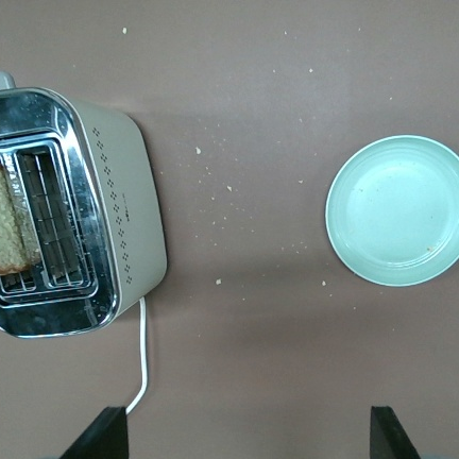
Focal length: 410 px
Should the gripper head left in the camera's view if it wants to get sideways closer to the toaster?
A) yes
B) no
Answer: A
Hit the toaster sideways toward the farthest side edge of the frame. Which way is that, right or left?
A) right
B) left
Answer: A
